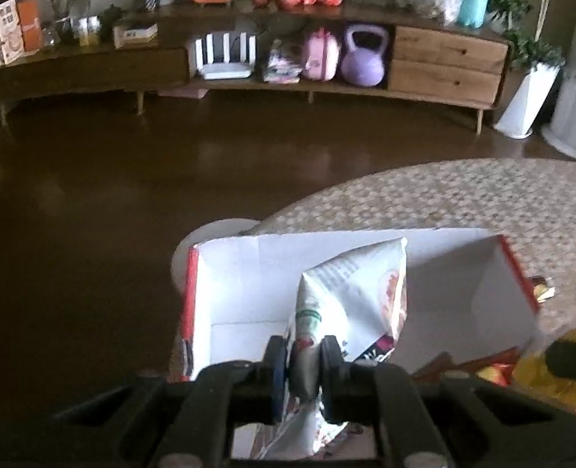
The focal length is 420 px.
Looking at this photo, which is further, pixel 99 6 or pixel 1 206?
pixel 99 6

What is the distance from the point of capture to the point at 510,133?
1.783 meters

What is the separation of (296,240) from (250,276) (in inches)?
2.16

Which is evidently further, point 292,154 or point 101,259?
point 292,154

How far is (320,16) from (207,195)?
0.844 m

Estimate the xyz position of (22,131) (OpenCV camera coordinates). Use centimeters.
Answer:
(-137.0, -53.5, 179.2)

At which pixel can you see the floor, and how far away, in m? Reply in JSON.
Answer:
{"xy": [35, 213], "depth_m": 1.353}

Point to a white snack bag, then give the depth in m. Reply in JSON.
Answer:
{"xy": [359, 297], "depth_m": 0.187}

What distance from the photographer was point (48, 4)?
1680mm

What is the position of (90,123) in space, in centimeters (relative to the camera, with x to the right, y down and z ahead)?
(-94.8, -53.0, 179.3)

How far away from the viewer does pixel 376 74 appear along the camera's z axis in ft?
5.346

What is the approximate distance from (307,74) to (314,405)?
1.716 m

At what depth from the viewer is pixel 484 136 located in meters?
1.745

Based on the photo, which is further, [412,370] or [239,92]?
[239,92]

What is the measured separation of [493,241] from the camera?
358 mm

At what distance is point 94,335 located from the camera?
3.287 ft

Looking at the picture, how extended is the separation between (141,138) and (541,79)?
1790 mm

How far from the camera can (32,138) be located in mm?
1737

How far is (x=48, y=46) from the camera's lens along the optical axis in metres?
1.689
